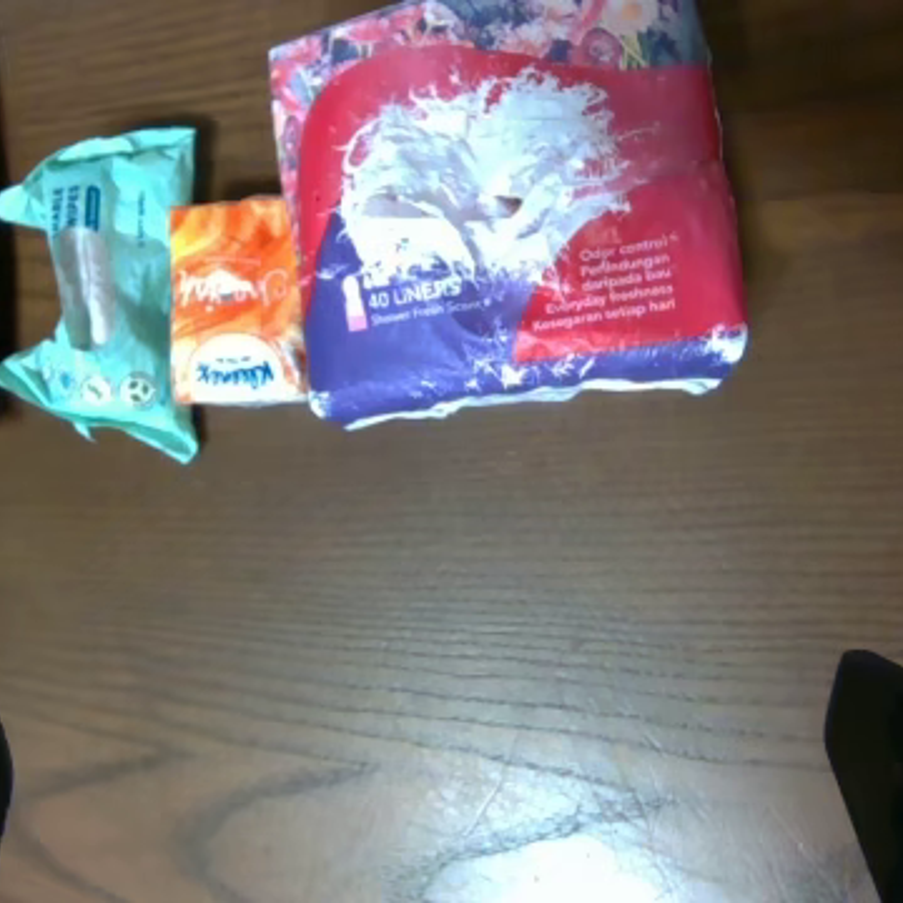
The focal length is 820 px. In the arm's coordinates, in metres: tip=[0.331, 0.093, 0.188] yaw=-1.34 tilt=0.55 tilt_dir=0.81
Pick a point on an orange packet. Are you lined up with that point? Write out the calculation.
Orange packet: at (237, 289)
Going straight down, the gripper lands at: (577, 563)
Error right in the picture ≈ -0.113 m
Error up in the picture ≈ 0.094 m
Picture right, in the arm's axes = (cos(yaw), sin(yaw)) = (cos(-1.34), sin(-1.34)) = (0.229, -0.973)
Picture up, in the arm's axes = (-sin(yaw), cos(yaw)) = (0.973, 0.229)
Move = error right × picture right + error up × picture up = -0.113 × (0.229, -0.973) + 0.094 × (0.973, 0.229) = (0.066, 0.131) m
Goal = tip + move = (0.331, 0.093) + (0.066, 0.131) = (0.397, 0.224) m
Distance to move = √(0.066² + 0.131²) = 0.147 m
Lined up (within 0.02 m)? 0.147 ≥ 0.02, so no
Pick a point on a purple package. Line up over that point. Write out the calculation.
Purple package: at (497, 126)
Going straight down, the gripper lands at: (577, 563)
Error right in the picture ≈ -0.015 m
Error up in the picture ≈ 0.129 m
Picture right, in the arm's axes = (cos(yaw), sin(yaw)) = (cos(-1.34), sin(-1.34)) = (0.229, -0.973)
Picture up, in the arm's axes = (-sin(yaw), cos(yaw)) = (0.973, 0.229)
Move = error right × picture right + error up × picture up = -0.015 × (0.229, -0.973) + 0.129 × (0.973, 0.229) = (0.122, 0.044) m
Goal = tip + move = (0.331, 0.093) + (0.122, 0.044) = (0.453, 0.137) m
Distance to move = √(0.122² + 0.044²) = 0.130 m
Lined up before moving (within 0.02 m)? 0.130 ≥ 0.02, so no
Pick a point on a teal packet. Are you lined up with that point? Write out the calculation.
Teal packet: at (96, 196)
Going straight down, the gripper lands at: (577, 563)
Error right in the picture ≈ -0.168 m
Error up in the picture ≈ 0.131 m
Picture right, in the arm's axes = (cos(yaw), sin(yaw)) = (cos(-1.34), sin(-1.34)) = (0.229, -0.973)
Picture up, in the arm's axes = (-sin(yaw), cos(yaw)) = (0.973, 0.229)
Move = error right × picture right + error up × picture up = -0.168 × (0.229, -0.973) + 0.131 × (0.973, 0.229) = (0.089, 0.193) m
Goal = tip + move = (0.331, 0.093) + (0.089, 0.193) = (0.420, 0.286) m
Distance to move = √(0.089² + 0.193²) = 0.213 m
Lined up (within 0.02 m)? 0.213 ≥ 0.02, so no
